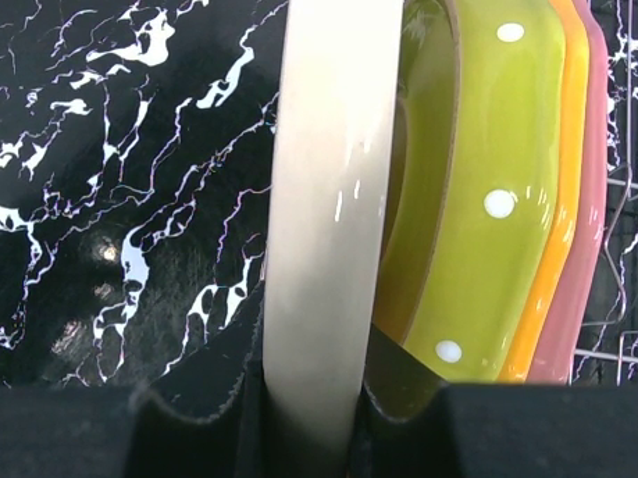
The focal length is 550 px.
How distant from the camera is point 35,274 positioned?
1.008 feet

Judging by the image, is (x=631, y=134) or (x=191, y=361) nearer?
(x=191, y=361)

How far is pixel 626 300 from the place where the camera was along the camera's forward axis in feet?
1.190

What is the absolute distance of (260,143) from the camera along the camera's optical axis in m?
0.339

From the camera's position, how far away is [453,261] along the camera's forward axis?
135mm

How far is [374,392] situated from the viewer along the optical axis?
77mm

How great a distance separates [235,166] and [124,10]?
0.123m

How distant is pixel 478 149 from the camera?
5.13 inches

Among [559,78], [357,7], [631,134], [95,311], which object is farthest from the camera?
[631,134]

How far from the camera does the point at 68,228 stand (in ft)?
1.029

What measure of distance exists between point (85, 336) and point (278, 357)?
259 mm

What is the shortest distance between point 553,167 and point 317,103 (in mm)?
76

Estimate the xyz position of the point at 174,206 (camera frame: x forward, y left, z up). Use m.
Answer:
(0.325, 0.087, 0.020)

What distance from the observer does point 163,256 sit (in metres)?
0.320

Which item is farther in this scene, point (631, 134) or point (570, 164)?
point (631, 134)

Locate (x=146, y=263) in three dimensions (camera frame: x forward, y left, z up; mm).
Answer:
(318, 101, -14)

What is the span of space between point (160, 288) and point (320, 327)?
253 millimetres
